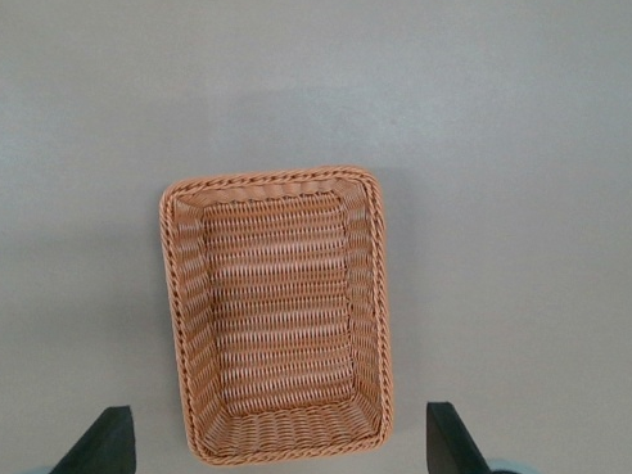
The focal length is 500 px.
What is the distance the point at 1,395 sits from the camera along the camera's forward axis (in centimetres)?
61.3

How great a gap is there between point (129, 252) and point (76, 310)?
0.321 feet

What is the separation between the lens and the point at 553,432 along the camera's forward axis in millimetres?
661

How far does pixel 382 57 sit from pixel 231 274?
0.31 m

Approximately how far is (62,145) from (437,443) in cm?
57.1

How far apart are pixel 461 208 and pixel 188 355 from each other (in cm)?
36.6

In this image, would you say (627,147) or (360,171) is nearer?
(360,171)

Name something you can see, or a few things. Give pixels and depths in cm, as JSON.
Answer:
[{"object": "basket", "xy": [175, 306], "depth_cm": 54.4}]

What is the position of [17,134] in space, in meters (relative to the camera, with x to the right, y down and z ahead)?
(-0.346, -0.119, 0.568)

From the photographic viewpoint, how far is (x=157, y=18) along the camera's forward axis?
21.91 inches

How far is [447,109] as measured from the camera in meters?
0.59

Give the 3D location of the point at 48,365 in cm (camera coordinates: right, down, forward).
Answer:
(-33.1, 15.9, 61.0)

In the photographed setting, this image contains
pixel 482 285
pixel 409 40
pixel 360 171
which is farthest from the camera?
pixel 482 285

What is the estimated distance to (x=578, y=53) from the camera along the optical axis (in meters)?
0.58

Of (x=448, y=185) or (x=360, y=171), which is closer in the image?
(x=360, y=171)

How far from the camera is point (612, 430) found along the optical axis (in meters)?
0.66

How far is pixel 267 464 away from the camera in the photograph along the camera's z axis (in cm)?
64.2

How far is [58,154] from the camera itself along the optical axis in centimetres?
57.4
